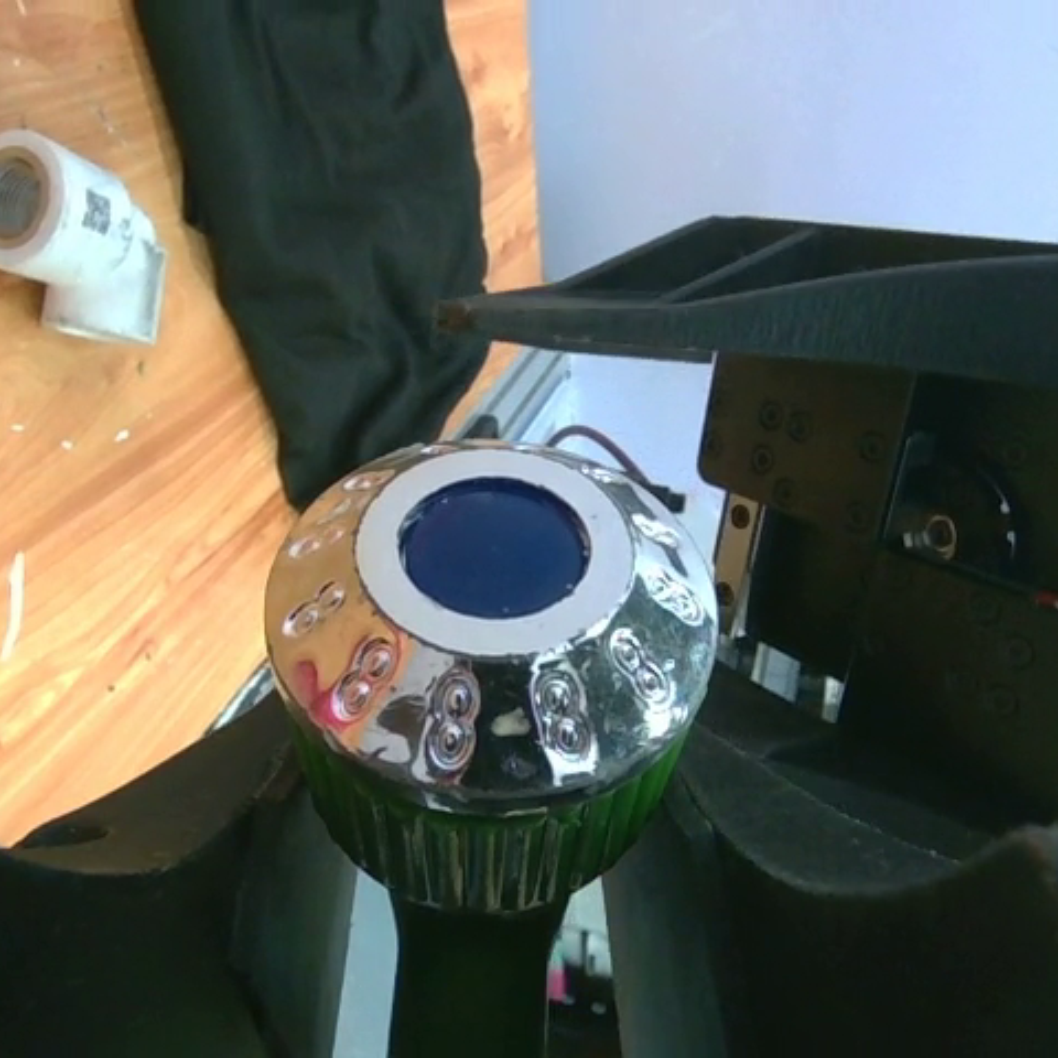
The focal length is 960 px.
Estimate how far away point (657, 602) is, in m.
0.075
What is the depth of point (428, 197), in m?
0.460
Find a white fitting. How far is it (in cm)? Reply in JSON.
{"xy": [54, 221], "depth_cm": 25.1}
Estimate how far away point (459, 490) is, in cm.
8.0
